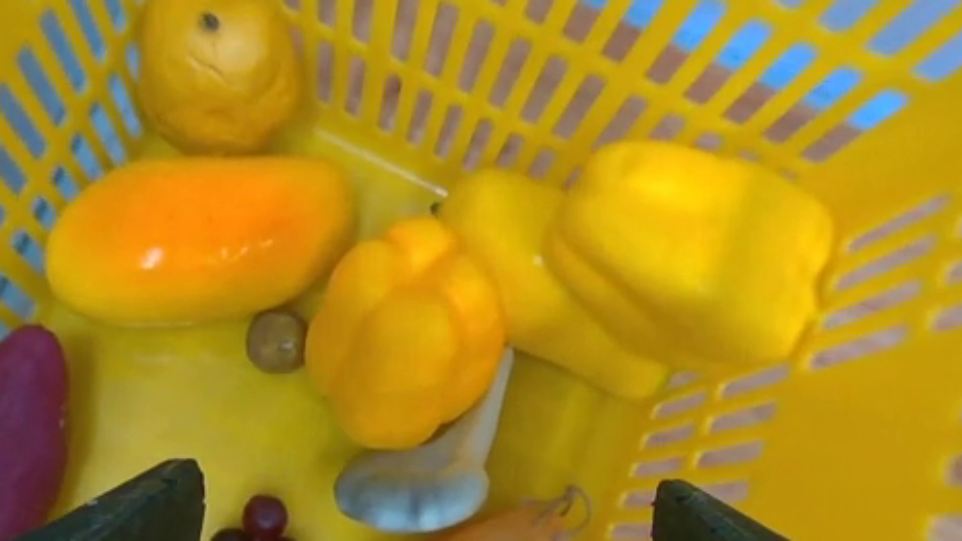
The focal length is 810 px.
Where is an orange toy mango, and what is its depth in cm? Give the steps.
Location: (199, 236)
Opposite edges: (48, 242), (347, 242)
Apparent span = 347 - 48 = 299 px
Physical span ≈ 11.4 cm
Distance from the camera = focal length * physical span / apparent span = 810 * 11.4 / 299 = 30.9 cm
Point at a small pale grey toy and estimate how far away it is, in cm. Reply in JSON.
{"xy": [420, 480], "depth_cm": 30.8}
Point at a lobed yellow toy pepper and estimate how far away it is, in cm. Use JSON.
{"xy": [405, 327], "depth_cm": 27.7}
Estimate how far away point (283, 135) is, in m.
0.364
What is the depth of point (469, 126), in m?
0.335
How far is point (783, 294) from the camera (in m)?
0.260
